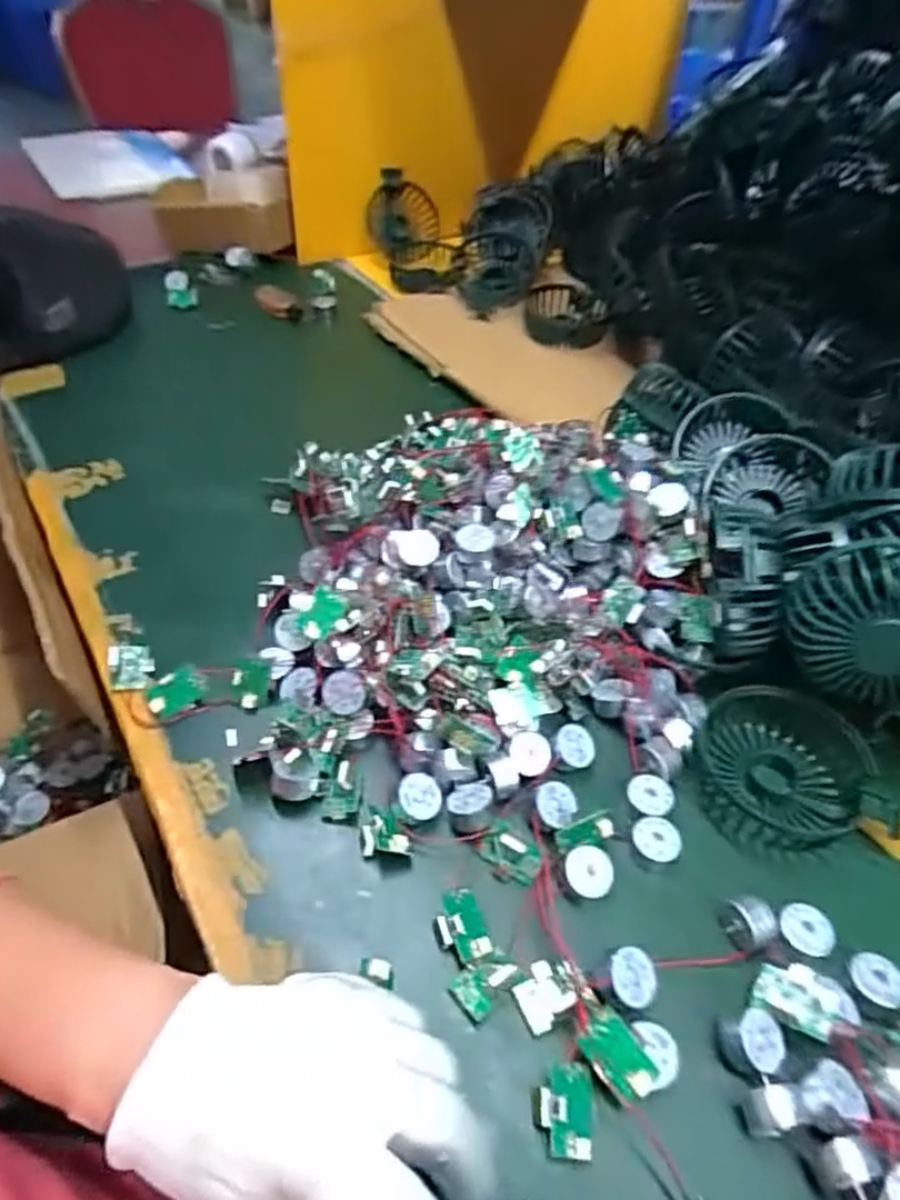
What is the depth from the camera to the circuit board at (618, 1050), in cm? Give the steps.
Edges: (589, 1010), (647, 1095)
Actual size across the line of sight ~ 4.1 cm
Apparent size = sqrt((647 - 589)**2 + (1095 - 1010)**2) = 103 px
Focal length ~ 720 px
Distance from the camera = focal length * actual size / apparent size = 720 * 4.1 / 103 = 28.7 cm
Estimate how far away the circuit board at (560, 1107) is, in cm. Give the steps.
Edges: (565, 1063), (565, 1162)
Actual size across the line of sight ~ 3.8 cm
Apparent size = 1162 - 1063 = 99 px
Distance from the camera = focal length * actual size / apparent size = 720 * 3.8 / 99 = 27.6 cm
